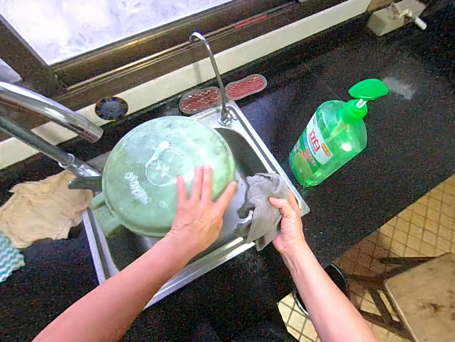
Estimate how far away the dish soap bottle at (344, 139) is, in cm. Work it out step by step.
Opposite edges: (290, 166), (388, 91)
Real span ~ 25.4 cm
Apparent span = sqrt((388 - 290)**2 + (166 - 91)**2) = 123 px
Focal length ~ 200 px
Distance from the camera = focal length * real span / apparent span = 200 * 25.4 / 123 = 41.3 cm
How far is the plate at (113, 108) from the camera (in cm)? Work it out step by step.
Opposite edges: (94, 108), (128, 108)
Real span ~ 8.8 cm
Apparent span = 128 - 94 = 34 px
Distance from the camera = focal length * real span / apparent span = 200 * 8.8 / 34 = 51.8 cm
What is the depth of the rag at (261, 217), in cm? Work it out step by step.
Opposite edges: (276, 174), (256, 250)
Real span ~ 15.5 cm
Apparent span = sqrt((276 - 256)**2 + (250 - 174)**2) = 79 px
Distance from the camera = focal length * real span / apparent span = 200 * 15.5 / 79 = 39.2 cm
